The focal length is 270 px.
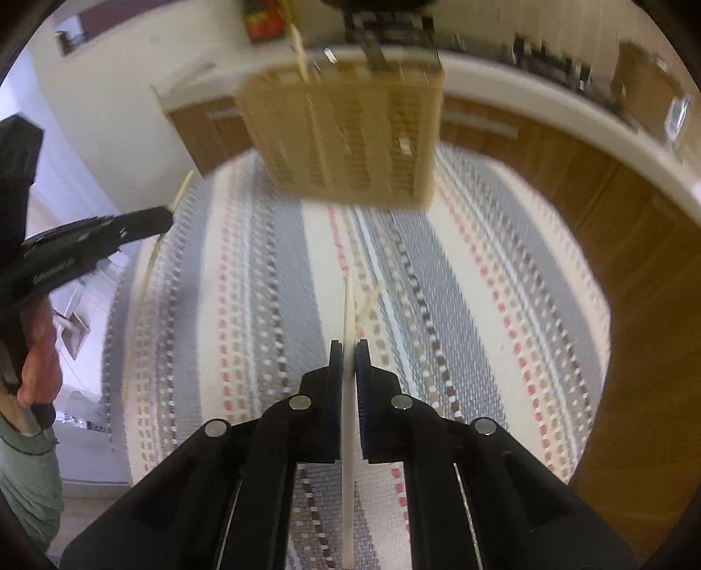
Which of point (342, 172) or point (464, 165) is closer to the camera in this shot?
point (342, 172)

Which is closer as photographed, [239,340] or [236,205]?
[239,340]

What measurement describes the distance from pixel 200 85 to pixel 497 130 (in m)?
0.58

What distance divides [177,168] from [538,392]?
83.3cm

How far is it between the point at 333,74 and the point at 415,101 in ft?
0.36

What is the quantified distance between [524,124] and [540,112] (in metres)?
0.04

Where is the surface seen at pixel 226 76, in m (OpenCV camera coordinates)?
(-0.233, -0.400, 0.360)

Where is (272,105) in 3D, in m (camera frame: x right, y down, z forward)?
(-0.066, -0.155, 0.188)

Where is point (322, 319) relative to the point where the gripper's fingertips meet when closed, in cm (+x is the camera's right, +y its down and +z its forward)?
(-2.3, -0.7, 9.8)

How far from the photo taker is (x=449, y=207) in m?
0.27

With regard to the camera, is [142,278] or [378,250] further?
[142,278]

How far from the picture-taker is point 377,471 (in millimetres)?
165

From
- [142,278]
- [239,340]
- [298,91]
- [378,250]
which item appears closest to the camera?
[298,91]

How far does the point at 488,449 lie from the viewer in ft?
0.18

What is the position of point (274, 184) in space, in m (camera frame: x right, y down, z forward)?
(-0.095, -0.129, 0.319)

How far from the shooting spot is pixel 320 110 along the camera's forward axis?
0.19 metres

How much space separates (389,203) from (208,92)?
1.572 ft

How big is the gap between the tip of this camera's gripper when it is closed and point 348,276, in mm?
122

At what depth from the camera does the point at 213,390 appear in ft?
0.68

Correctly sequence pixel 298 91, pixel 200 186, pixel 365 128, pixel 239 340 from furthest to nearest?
1. pixel 200 186
2. pixel 239 340
3. pixel 365 128
4. pixel 298 91

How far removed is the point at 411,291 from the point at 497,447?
7.03 inches

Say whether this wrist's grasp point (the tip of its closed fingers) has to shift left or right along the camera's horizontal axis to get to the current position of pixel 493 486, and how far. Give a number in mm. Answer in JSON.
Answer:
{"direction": "right", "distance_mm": 34}

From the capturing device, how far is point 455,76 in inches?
11.08

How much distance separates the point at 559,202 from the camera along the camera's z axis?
0.41 m

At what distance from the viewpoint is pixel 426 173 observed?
225 mm

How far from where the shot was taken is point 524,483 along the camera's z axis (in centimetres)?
4.3

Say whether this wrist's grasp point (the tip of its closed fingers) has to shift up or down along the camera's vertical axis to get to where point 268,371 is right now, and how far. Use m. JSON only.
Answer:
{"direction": "down", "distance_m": 0.035}
